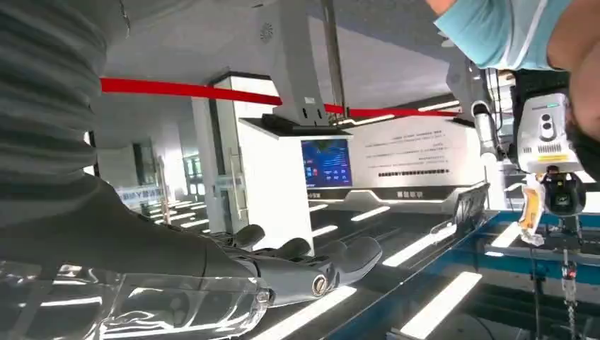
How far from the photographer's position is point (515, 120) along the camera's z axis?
1524mm

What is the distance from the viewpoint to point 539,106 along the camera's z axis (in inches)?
55.41

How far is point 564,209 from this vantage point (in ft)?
5.201

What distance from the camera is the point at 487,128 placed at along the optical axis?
1650mm

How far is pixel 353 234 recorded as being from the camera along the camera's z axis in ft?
21.527

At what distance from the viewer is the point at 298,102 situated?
1375mm

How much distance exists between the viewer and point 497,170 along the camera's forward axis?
5.921 meters

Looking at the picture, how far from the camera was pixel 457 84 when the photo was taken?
283.2cm

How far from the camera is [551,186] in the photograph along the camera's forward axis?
156.5 centimetres
